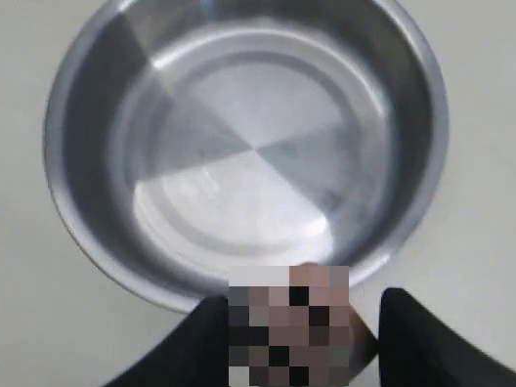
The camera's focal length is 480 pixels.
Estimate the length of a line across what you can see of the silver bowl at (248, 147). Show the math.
Physical size ≈ 17.7 cm
Opposite edges: (44, 155), (444, 155)
Size in the image = 444 - 44 = 400 px
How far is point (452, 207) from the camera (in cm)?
25.5
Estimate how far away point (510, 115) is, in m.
0.265
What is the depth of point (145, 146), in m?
0.258
